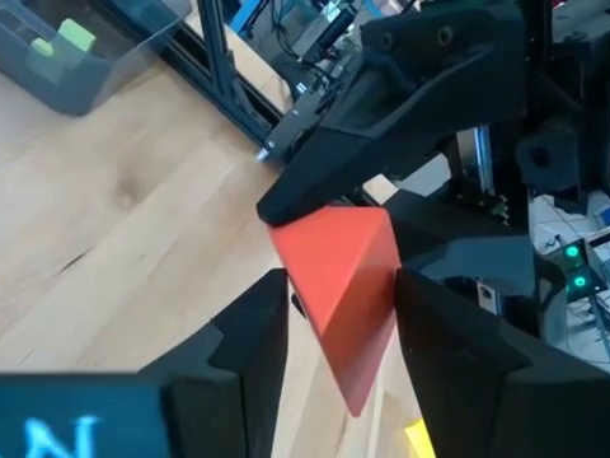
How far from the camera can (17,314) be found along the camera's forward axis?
271mm

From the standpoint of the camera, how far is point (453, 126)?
0.118m

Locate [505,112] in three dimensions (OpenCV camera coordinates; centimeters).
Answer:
(5.7, -3.3, 11.9)

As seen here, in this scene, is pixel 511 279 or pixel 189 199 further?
pixel 189 199

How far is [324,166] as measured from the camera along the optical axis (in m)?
0.118

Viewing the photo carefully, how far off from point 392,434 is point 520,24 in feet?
1.413

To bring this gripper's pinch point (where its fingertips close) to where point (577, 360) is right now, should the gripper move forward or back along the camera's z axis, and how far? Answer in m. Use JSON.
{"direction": "back", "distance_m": 0.045}

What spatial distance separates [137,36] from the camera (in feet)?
1.585

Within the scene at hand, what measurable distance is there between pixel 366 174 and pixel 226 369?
74mm

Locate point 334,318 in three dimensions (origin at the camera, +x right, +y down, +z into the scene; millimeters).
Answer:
(7, 21, 96)

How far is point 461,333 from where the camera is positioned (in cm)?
7.3

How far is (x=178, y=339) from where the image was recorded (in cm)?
33.8

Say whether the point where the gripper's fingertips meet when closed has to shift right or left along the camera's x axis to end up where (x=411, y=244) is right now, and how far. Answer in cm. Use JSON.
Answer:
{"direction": "right", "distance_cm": 2.8}

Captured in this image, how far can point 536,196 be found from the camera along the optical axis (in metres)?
0.154

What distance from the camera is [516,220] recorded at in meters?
0.156

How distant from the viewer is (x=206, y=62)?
1.712 ft

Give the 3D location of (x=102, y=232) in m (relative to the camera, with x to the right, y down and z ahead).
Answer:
(-0.169, 0.003, 0.341)

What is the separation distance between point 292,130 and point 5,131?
32.6cm

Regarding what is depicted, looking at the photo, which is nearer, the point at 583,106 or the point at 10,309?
the point at 583,106

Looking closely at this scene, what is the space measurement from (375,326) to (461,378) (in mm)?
36

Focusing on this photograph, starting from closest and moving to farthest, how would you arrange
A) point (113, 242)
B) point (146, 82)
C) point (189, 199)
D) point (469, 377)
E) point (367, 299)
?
point (469, 377), point (367, 299), point (113, 242), point (189, 199), point (146, 82)

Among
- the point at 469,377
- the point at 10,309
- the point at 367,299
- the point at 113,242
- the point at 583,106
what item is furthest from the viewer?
the point at 113,242

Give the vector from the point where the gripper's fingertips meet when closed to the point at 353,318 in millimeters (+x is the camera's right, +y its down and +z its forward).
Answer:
(3, 3, -8)

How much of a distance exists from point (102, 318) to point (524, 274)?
28.3cm

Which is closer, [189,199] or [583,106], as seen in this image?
[583,106]

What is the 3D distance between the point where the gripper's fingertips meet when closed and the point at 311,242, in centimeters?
1.7

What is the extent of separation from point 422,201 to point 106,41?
43.8 cm
